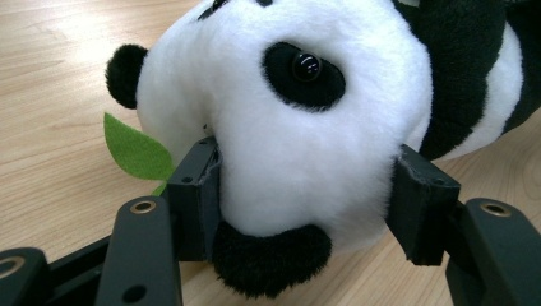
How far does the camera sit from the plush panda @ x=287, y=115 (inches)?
3.6 inches

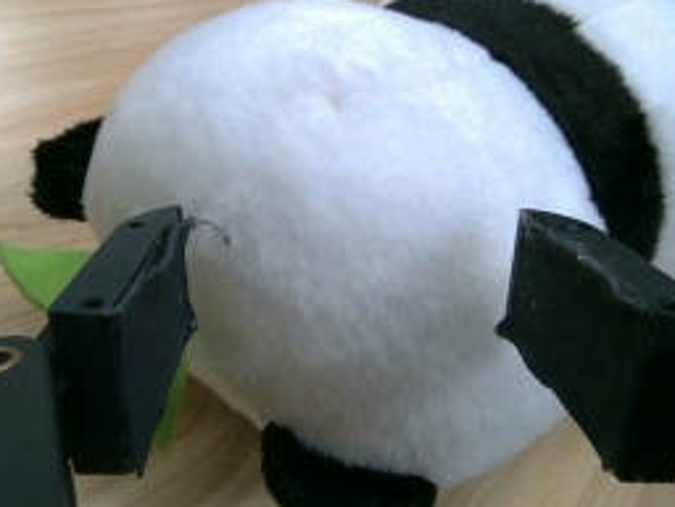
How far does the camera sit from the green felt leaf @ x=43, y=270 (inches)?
6.8 inches

